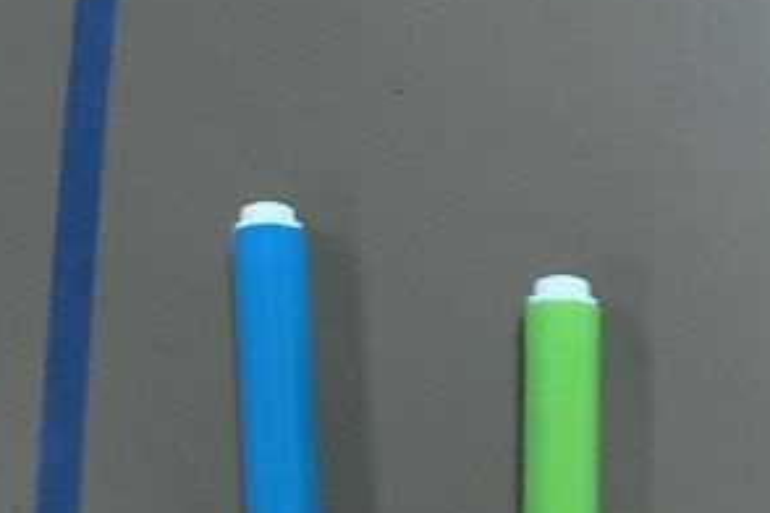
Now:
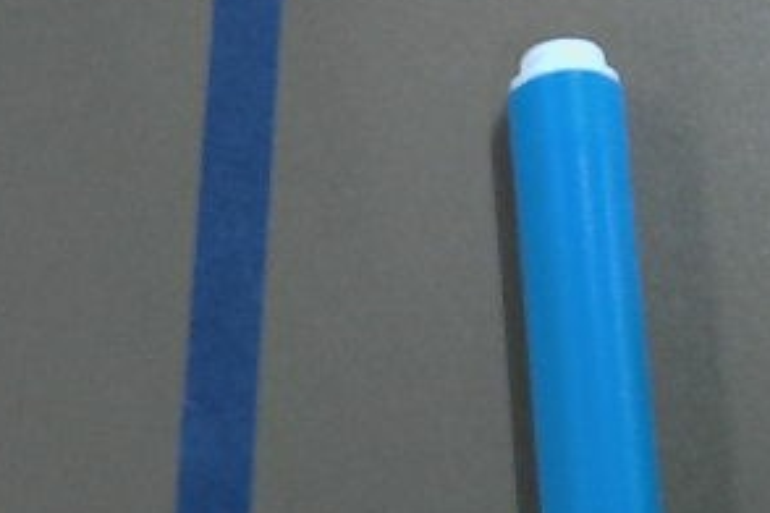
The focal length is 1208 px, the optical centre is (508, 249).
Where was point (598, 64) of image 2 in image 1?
[286, 218]
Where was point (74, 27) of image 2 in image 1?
out of view
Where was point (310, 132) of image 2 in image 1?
[119, 259]
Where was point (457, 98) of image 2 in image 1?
[210, 235]
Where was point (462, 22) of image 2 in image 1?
[214, 186]
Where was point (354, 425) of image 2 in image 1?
[143, 442]
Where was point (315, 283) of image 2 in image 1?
[120, 355]
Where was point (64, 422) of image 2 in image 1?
out of view
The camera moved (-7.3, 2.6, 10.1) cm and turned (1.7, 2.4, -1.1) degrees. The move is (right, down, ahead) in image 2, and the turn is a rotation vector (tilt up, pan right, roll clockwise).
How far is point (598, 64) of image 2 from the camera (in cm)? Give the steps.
Match in image 1: (286, 218)
Lens distortion: small
With the camera's turn undone = (286, 218) rotated by (-1.7, -2.4, 1.1) degrees = (234, 249)
Parallax in x = 234 − 598 = -364 px
Pixels from centre = 234 − 508 = -274 px
Depth = (focal length × move right − pixels from centre × move ahead) ÷ parallax = (1208 × (-7.3) − (-274) × 10.1) ÷ (-364) = (-8818.4 − (-2767.4)) ÷ (-364) = -6051 ÷ (-364) = 16.6 cm
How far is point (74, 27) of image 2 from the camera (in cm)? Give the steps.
Match in image 1: out of view, so can't triangulate
Depth by eye ≈ 17.7 cm
